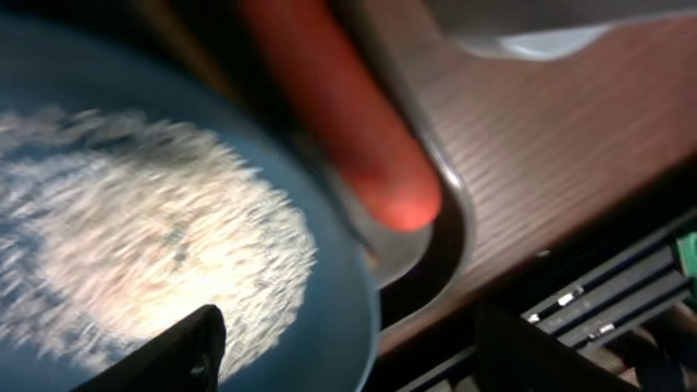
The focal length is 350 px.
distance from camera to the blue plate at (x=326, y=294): 162 mm
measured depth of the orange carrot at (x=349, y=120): 112 mm
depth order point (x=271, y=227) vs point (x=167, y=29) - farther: Point (x=271, y=227)
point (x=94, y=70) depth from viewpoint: 113 mm
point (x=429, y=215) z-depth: 128 mm
